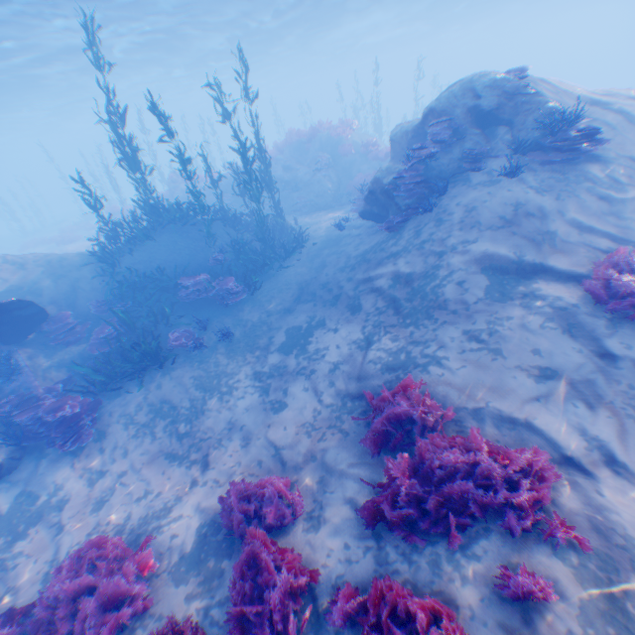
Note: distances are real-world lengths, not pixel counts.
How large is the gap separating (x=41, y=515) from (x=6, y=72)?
3498 centimetres

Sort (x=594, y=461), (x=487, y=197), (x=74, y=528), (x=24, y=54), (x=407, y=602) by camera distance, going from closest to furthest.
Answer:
(x=407, y=602), (x=594, y=461), (x=74, y=528), (x=487, y=197), (x=24, y=54)

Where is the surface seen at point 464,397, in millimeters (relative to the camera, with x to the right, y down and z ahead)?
(2686, 1456, 5789)

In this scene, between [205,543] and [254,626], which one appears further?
[205,543]

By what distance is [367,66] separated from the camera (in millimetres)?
67000

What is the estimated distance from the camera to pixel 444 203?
911 centimetres

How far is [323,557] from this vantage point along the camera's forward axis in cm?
453

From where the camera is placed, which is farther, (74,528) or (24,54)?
(24,54)

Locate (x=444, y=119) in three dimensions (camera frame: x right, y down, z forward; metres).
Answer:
(3.79, -5.92, 9.50)

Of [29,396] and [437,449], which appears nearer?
[437,449]

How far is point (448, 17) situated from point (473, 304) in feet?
171

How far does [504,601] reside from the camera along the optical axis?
324 centimetres

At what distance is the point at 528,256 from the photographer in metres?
7.18

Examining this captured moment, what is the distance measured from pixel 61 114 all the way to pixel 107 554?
60343 mm

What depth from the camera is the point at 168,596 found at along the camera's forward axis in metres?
4.77

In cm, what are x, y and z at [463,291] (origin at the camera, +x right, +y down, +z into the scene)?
(332, -60, 721)

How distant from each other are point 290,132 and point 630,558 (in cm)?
2602

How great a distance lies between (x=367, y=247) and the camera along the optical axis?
10789 mm

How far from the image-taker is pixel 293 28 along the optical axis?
99.9ft

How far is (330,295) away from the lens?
989 centimetres

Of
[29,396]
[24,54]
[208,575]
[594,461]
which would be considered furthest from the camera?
[24,54]

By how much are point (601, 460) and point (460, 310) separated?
343 centimetres

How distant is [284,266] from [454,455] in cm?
973
